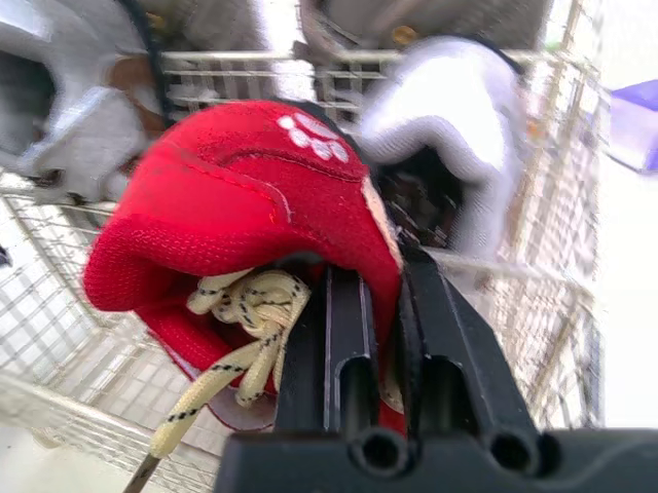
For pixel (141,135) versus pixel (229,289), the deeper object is pixel (141,135).
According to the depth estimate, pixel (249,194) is 7.6 cm from the camera.
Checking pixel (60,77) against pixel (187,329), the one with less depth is pixel (187,329).
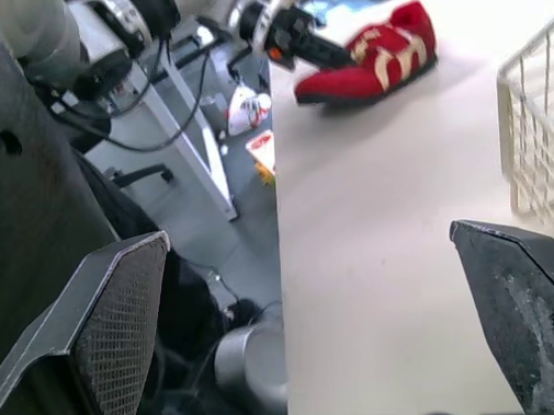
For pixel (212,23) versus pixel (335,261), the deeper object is pixel (212,23).
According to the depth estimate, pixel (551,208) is 25.8 cm from the camera.
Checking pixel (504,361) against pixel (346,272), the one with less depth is pixel (504,361).
